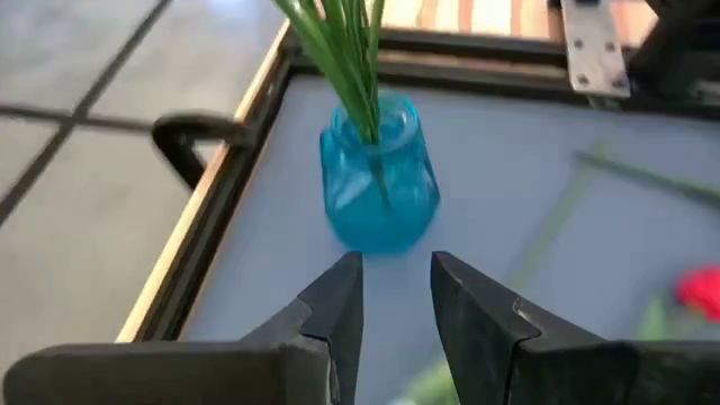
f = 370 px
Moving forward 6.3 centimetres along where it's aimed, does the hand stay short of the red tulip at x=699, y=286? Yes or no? Yes
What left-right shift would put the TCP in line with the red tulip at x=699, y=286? Right by 0.209 metres
